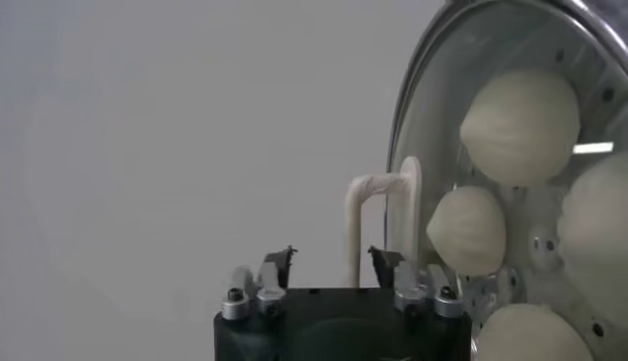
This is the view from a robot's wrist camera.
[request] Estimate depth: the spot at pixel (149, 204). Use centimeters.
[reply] 48.4 centimeters
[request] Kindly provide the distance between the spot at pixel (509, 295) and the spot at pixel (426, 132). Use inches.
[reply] 5.8 inches
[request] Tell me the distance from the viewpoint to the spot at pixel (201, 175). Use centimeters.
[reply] 49.3 centimeters
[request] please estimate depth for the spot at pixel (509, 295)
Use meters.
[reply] 0.239 meters
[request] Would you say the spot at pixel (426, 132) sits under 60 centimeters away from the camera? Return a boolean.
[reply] True
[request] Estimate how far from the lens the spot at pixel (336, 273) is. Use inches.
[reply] 19.9 inches
